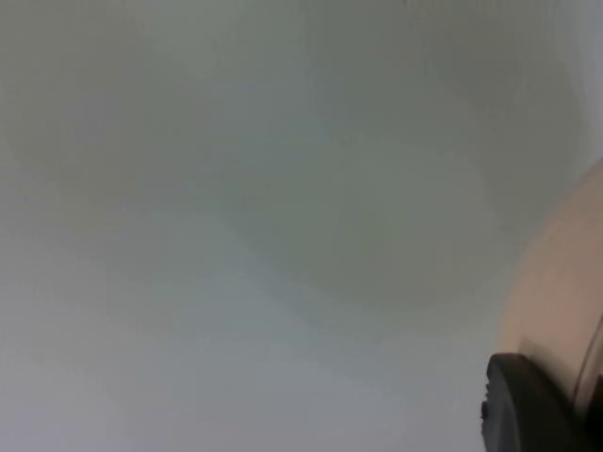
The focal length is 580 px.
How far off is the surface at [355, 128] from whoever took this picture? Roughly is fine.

~9 inches.

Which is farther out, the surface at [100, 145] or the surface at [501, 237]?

The surface at [501, 237].

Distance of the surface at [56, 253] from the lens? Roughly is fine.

~9 inches.

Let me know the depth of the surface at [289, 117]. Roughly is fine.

~9 inches.

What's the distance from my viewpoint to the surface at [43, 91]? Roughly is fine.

~8 inches.

